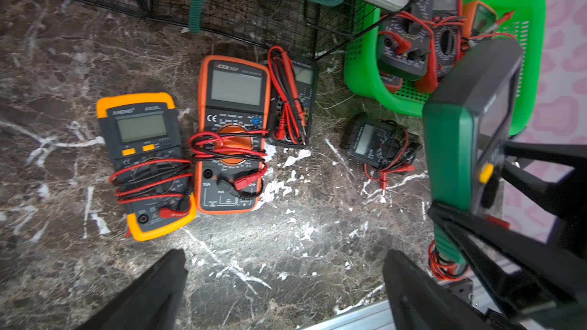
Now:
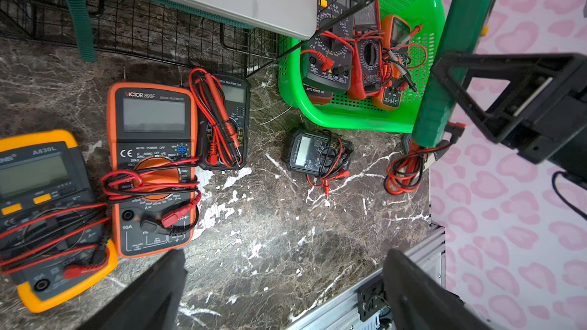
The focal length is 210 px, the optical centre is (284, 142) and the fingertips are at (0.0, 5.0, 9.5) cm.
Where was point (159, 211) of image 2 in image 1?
[232, 175]
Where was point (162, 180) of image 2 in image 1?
[238, 146]
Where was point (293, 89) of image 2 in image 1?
[366, 70]
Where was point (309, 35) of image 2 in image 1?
[401, 4]
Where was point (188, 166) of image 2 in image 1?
[259, 137]
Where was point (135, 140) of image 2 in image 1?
[219, 107]
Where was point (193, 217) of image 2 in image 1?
[259, 186]
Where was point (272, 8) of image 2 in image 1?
out of view
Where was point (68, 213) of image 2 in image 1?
[165, 163]
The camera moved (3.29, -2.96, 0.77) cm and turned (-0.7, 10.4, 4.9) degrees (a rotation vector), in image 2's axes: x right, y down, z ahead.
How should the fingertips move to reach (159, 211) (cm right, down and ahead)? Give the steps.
Match in image 1: (232, 175)
Lens distortion: small
Without the rotation = (232, 175) rotated by (0.7, -10.4, -4.9) degrees = (193, 181)
Disparity in x = 193 - 159 = 34 px
Pixels from centre = 193 - 284 = -91 px
Depth = (focal length × move right - pixels from centre × move ahead) / disparity = (210 × 3.29 - (-91) × 0.77) / 34 = (690.9 - (-70.07)) / 34 = 760.97 / 34 = 22.4 cm
Right of the camera ≈ -13.3 cm
Down from the camera ≈ 6.9 cm
From the fingertips = (right, down, depth) - fingertips = (-13.3, 6.9, 22.4) - (0.0, 5.0, 9.5) = (-13.3, 1.9, 12.9) cm
Is that point where the fingertips would close? no
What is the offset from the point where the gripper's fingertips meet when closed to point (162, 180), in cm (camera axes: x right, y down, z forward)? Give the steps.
Match in image 1: (238, 146)
Lens distortion: small
Without the rotation = (238, 146) rotated by (0.7, -10.4, -4.9) degrees = (196, 149)
Disparity in x = 196 - 162 = 34 px
Pixels from centre = 196 - 284 = -88 px
Depth = (focal length × move right - pixels from centre × move ahead) / disparity = (210 × 3.29 - (-88) × 0.77) / 34 = (690.9 - (-67.76)) / 34 = 758.66 / 34 = 22.3 cm
Right of the camera ≈ -12.9 cm
Down from the camera ≈ 3.8 cm
From the fingertips = (right, down, depth) - fingertips = (-12.9, 3.8, 22.3) - (0.0, 5.0, 9.5) = (-12.9, -1.2, 12.8) cm
Is that point where the fingertips would close? no
